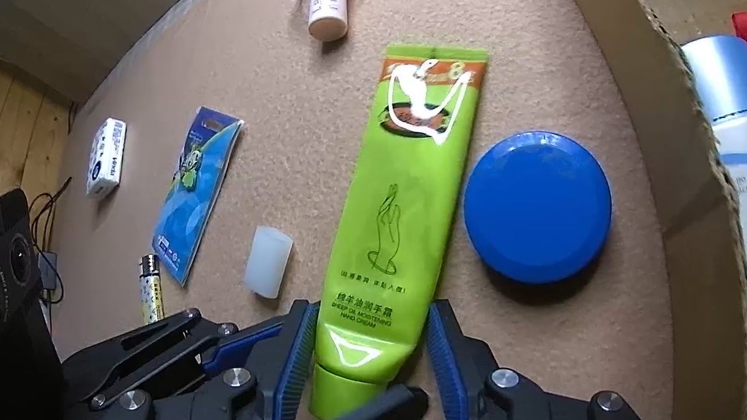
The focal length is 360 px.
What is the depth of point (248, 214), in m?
0.187
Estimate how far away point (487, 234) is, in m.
0.111
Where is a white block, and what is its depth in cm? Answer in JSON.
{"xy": [267, 259], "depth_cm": 16.0}
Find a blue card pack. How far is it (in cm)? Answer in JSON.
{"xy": [195, 192], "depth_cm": 21.0}
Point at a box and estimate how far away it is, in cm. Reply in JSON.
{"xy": [629, 6], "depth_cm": 5.8}
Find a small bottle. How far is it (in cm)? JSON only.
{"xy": [331, 4], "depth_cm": 16.2}
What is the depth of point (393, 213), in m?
0.127
